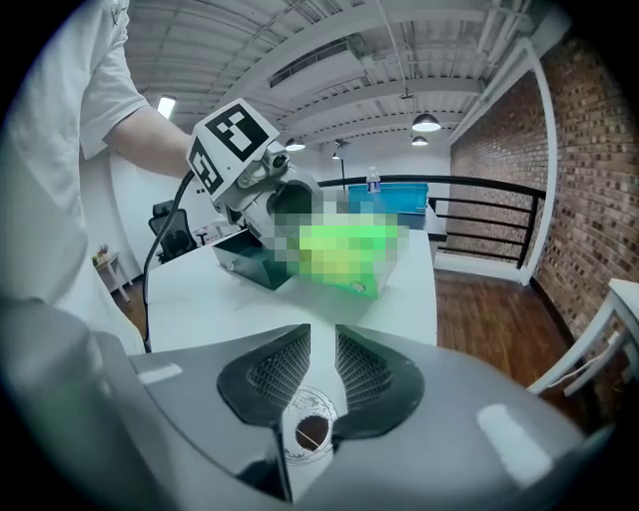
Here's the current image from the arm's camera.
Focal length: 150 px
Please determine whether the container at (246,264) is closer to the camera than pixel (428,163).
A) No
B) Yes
B
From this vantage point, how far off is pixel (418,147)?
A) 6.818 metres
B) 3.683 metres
B
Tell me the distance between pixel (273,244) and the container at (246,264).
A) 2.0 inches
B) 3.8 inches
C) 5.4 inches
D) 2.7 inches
C
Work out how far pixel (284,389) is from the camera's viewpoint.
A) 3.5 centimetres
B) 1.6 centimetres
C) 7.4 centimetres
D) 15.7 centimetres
C
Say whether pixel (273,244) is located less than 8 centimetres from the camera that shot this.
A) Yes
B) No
B
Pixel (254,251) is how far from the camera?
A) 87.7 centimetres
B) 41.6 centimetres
B
